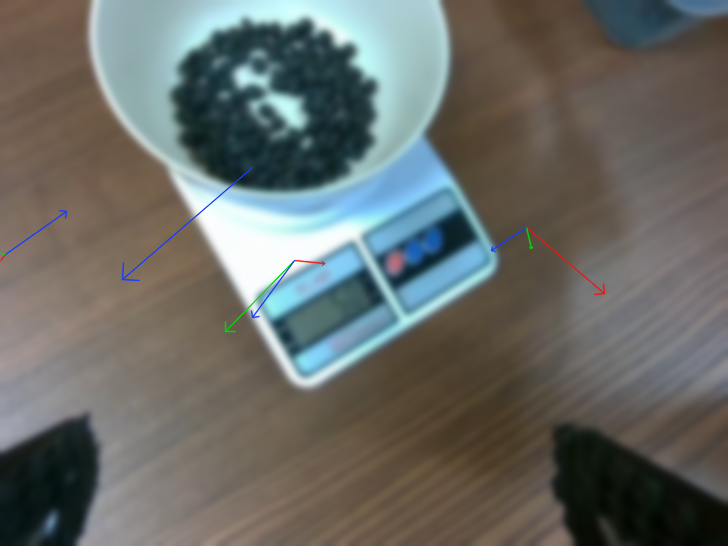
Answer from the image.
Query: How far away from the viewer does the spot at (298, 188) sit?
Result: 0.27 m
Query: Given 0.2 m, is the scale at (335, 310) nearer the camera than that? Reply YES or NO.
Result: NO
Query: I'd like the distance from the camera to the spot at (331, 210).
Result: 0.28 m
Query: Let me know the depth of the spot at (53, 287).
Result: 0.28 m
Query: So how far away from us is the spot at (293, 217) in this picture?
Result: 0.28 m
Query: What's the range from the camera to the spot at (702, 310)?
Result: 0.36 m
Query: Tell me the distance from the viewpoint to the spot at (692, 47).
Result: 0.41 m
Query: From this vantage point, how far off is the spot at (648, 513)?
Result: 0.07 m
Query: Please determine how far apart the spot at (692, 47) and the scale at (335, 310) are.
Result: 0.37 m
